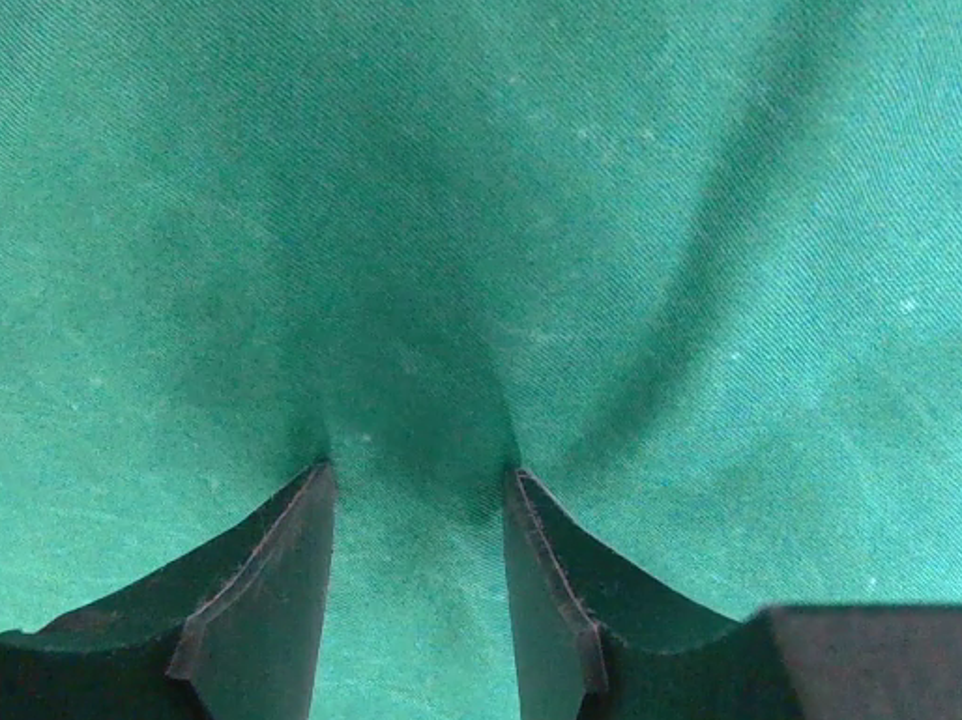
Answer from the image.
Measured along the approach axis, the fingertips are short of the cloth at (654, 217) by 2 centimetres.
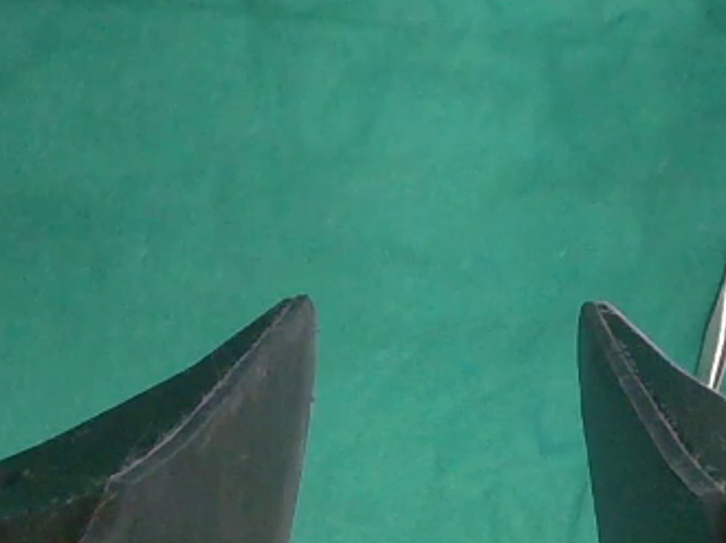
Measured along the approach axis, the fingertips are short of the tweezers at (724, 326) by 14 centimetres.
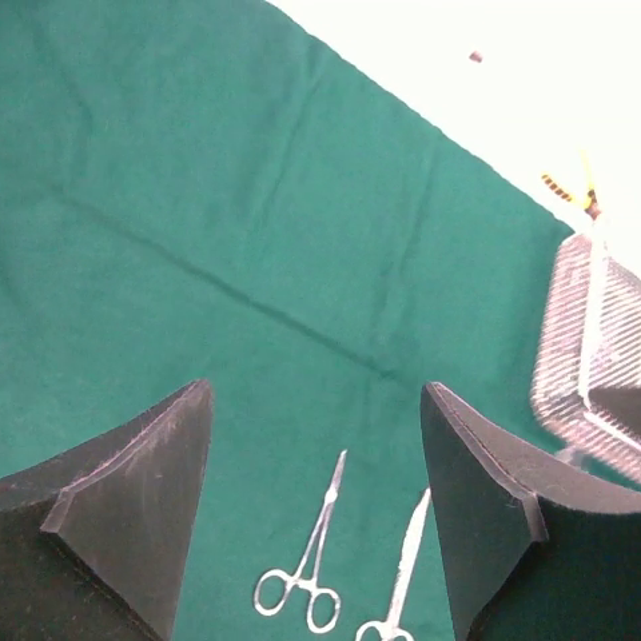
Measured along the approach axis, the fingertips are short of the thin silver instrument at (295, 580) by 2 centimetres.
